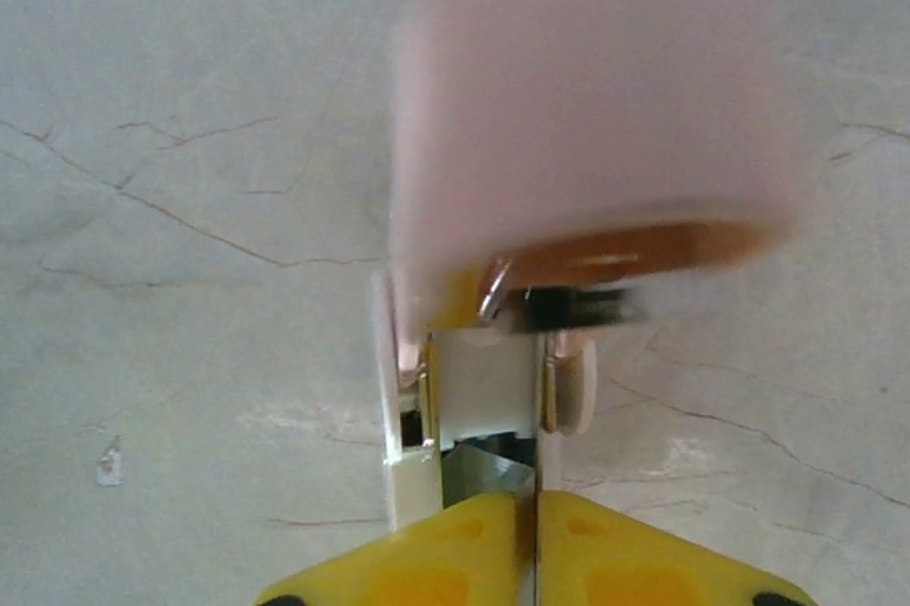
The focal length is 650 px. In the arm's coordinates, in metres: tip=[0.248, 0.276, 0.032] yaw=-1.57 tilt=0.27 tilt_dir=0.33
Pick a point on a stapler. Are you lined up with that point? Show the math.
Stapler: pixel (588, 130)
Going straight down, the gripper lands at: (532, 471)
Offset right in the image: about 0.009 m
Offset up in the image: about 0.055 m
Image right, in the arm's axes = (cos(yaw), sin(yaw)) = (cos(-1.57), sin(-1.57)) = (0.001, -1.000)
Image up, in the arm's axes = (-sin(yaw), cos(yaw)) = (1.000, 0.001)
Move = offset right * image right + offset up * image up = 0.009 * (0.001, -1.000) + 0.055 * (1.000, 0.001) = (0.055, -0.009) m
Goal = tip + move = (0.248, 0.276) + (0.055, -0.009) = (0.303, 0.267) m
Distance to move = sqrt(0.055^2 + (-0.009)^2) = 0.056 m
Lined up (within 0.02 m)? 0.056 >= 0.02, so no
